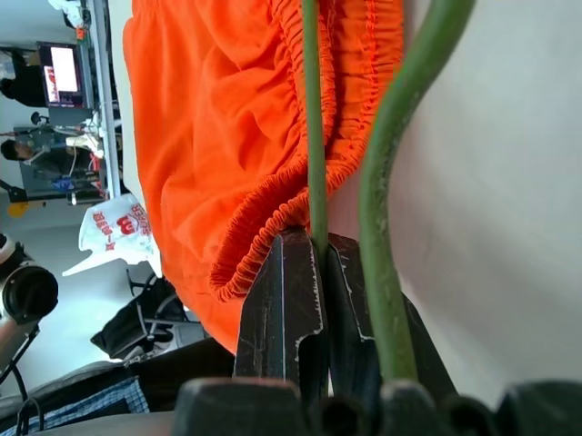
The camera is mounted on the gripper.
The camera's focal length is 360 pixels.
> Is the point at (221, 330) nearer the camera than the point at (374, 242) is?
No.
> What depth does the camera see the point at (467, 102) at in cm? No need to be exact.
10 centimeters.
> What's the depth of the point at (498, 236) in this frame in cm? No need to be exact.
9 centimeters.
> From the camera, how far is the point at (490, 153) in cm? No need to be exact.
9 centimeters.
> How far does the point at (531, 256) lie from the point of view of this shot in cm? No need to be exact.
9 centimeters.
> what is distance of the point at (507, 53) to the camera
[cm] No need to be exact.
9 centimeters.
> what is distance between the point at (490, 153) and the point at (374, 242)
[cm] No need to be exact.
5 centimeters.
